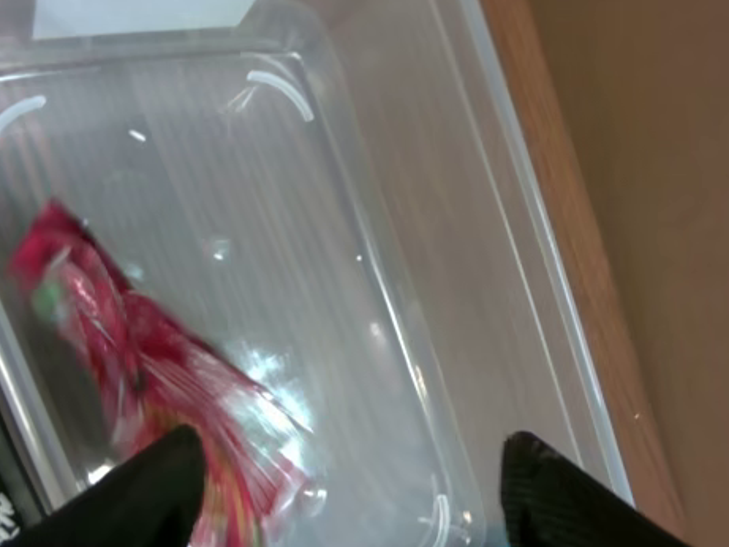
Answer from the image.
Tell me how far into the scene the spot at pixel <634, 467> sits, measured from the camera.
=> 42.9 cm
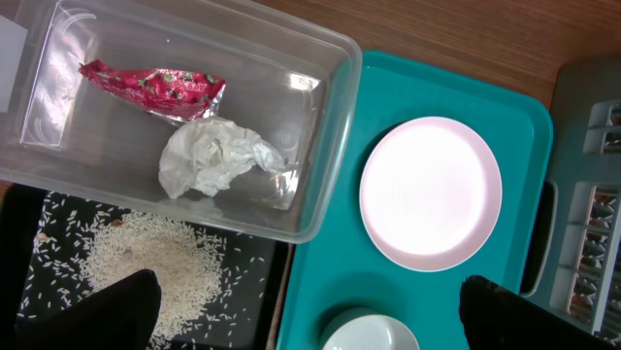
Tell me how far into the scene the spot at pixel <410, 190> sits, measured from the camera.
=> 39.2 cm
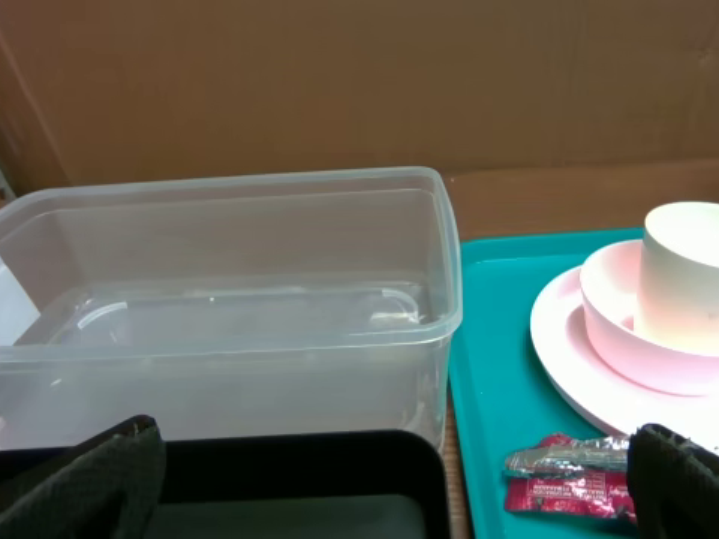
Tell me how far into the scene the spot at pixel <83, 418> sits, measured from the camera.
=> 32.6 cm
